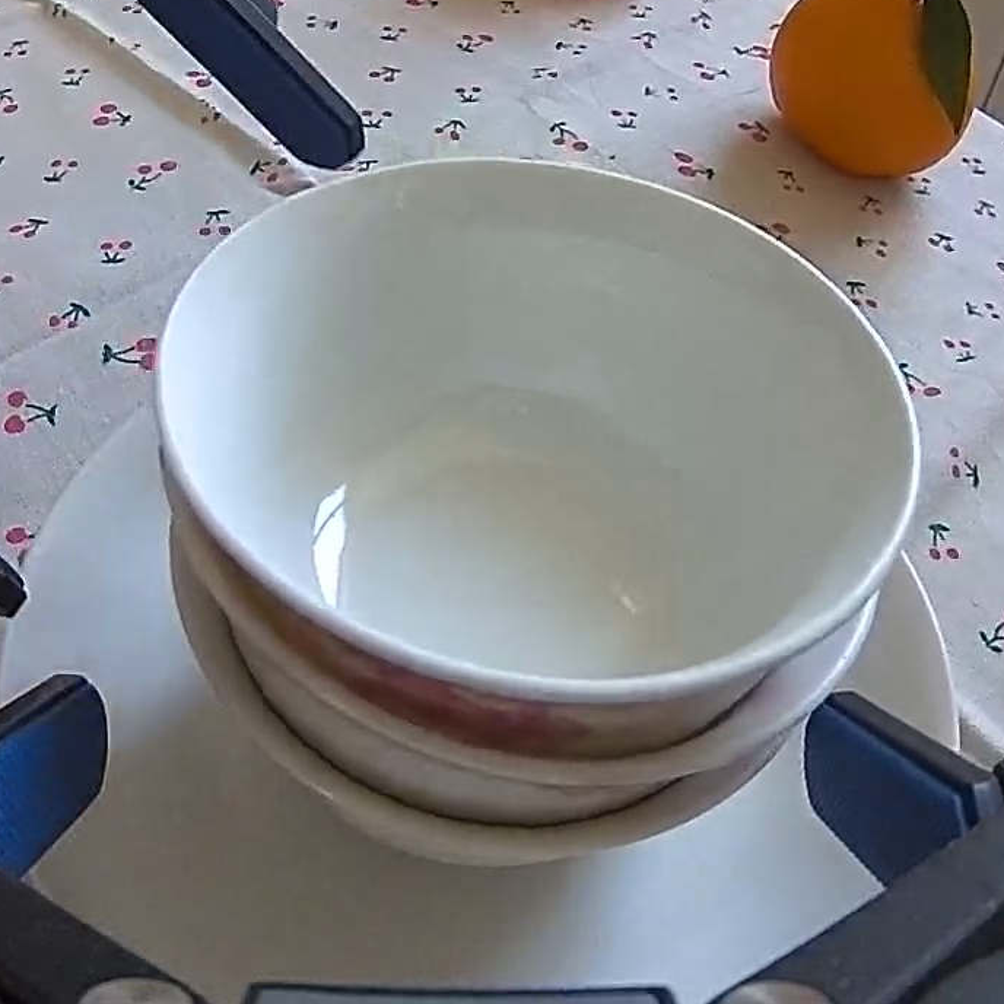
the small bowl at column 540, row 432 breadth (inches): 3.8
more remote of the smaller white bowl at column 369, row 815 and the small bowl at column 540, row 432: small bowl
the plate at column 200, row 860 depth (inches): 7.5
